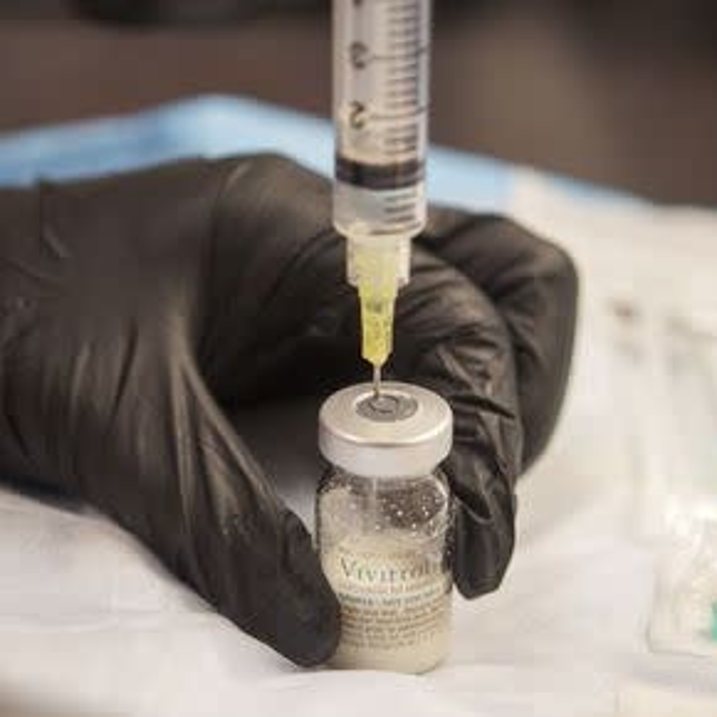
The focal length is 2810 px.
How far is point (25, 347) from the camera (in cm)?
47.1
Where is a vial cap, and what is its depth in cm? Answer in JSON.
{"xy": [386, 431], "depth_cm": 43.0}
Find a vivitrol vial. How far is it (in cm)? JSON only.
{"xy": [386, 525], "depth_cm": 44.2}
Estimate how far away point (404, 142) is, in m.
0.434
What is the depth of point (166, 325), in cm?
46.9
